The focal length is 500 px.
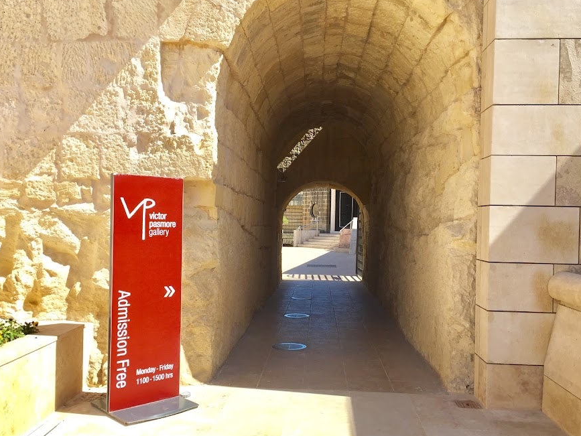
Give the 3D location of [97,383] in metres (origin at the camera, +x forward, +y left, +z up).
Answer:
(3.94, 1.55, -1.33)

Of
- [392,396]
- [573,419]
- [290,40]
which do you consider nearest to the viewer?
[573,419]

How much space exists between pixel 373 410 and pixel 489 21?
3064 millimetres

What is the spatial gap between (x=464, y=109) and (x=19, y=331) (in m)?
3.76

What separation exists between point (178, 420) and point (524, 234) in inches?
111

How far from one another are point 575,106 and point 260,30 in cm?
260

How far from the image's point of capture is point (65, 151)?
3979 mm

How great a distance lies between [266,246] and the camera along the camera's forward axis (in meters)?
8.06

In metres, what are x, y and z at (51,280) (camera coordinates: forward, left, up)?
(4.02, 1.95, -0.51)

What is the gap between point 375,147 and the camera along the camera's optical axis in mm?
8813

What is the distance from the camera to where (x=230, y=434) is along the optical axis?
3.16 meters

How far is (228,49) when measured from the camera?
4010 millimetres

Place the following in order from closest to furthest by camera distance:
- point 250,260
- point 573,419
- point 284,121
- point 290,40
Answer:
point 573,419 < point 290,40 < point 250,260 < point 284,121

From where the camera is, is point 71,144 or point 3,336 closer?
point 3,336

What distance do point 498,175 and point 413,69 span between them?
1804 millimetres

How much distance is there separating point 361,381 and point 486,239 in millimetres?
1594

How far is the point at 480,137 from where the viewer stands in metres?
4.01

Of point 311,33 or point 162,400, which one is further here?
point 311,33

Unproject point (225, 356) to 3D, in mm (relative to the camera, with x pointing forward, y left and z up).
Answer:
(4705, 618, -1319)

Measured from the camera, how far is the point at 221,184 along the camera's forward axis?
4234 millimetres

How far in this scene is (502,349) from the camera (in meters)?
3.72

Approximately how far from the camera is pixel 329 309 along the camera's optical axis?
7.60 meters
